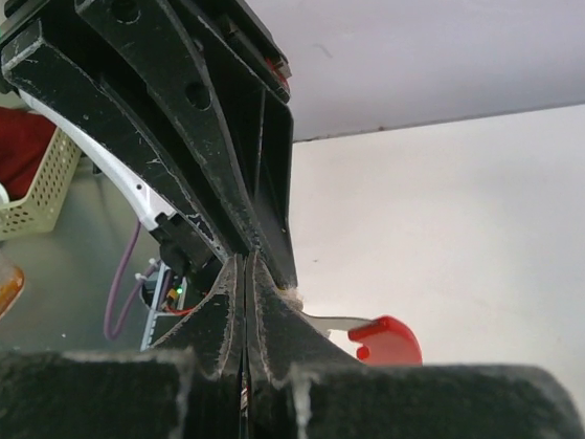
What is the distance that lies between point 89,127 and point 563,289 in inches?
20.27

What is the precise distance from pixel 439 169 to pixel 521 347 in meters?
0.263

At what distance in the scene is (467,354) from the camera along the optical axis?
477mm

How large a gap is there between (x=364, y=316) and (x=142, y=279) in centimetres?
29.4

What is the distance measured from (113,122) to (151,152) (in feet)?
0.052

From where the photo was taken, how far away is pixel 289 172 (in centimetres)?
19.6

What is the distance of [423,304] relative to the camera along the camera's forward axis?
521 mm

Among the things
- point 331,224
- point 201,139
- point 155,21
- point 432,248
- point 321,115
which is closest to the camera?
point 155,21

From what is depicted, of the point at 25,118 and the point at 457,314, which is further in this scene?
the point at 25,118

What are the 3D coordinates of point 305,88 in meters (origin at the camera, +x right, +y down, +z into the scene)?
(0.018, -0.209, 0.724)

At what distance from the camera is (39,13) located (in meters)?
0.126

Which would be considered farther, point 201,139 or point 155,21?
point 201,139

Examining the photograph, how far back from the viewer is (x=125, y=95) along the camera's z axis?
142mm

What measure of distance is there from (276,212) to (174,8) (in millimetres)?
84

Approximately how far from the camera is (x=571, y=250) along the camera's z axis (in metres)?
0.532

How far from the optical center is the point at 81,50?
0.133 meters

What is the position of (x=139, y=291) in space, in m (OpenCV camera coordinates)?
(-0.206, 0.097, 0.589)

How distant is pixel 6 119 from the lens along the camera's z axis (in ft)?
2.581

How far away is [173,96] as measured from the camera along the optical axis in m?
0.140

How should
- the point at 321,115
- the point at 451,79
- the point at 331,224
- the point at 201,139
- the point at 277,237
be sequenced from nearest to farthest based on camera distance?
the point at 201,139
the point at 277,237
the point at 331,224
the point at 451,79
the point at 321,115

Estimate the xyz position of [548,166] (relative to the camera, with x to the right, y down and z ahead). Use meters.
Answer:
(0.330, -0.069, 0.614)

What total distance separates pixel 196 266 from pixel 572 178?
1.569 feet

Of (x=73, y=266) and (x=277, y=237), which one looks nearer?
(x=277, y=237)
